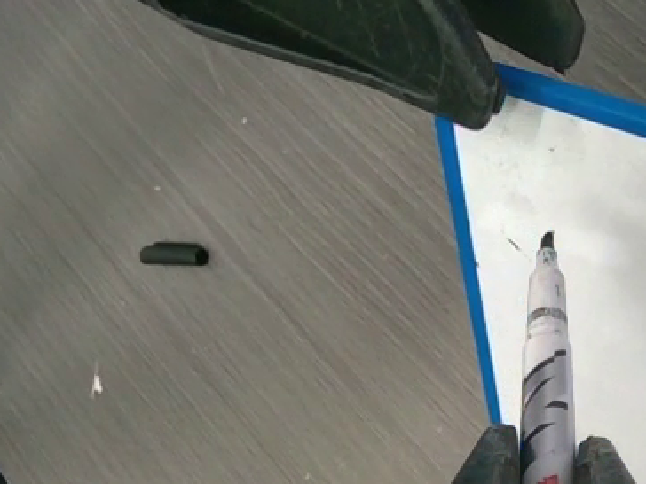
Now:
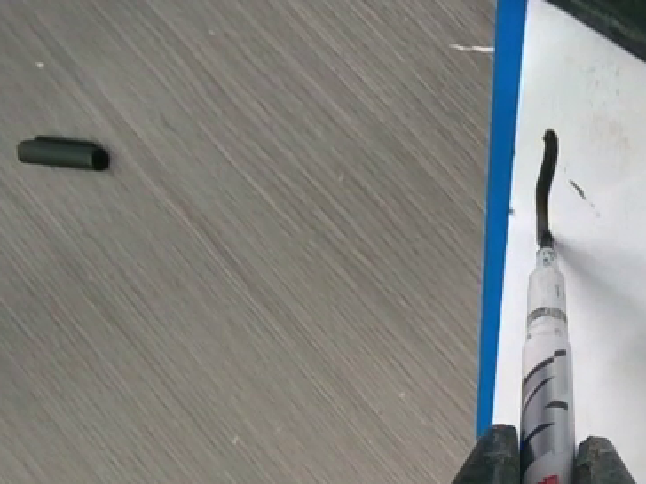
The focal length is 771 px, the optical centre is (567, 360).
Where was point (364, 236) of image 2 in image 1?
[405, 301]
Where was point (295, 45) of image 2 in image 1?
[348, 156]
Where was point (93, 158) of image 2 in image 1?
[196, 256]
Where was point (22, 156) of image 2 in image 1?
[143, 259]
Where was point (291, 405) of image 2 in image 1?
[351, 444]
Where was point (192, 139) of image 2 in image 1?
[271, 235]
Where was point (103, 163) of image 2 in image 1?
[204, 260]
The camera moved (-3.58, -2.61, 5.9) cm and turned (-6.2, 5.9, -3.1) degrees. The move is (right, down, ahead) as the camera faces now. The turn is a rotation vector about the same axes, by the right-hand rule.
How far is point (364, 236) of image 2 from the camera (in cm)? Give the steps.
Match in image 1: (405, 301)
Lens distortion: small
Corrected for the turn = (405, 301) rotated by (6.2, -5.9, 3.1) degrees = (323, 202)
Parallax in x = 323 - 364 = -41 px
Pixels from centre = 323 - 567 = -244 px
Depth = (focal length * move right - pixels from centre * move ahead) / parallax = (771 * (-3.58) - (-244) * 5.9) / (-41) = (-2760.18 - (-1439.6)) / (-41) = -1320.58 / (-41) = 32.2 cm
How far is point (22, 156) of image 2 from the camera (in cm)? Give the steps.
Match in image 1: (143, 259)
Lens distortion: too large to triangulate
Depth: about 35.4 cm
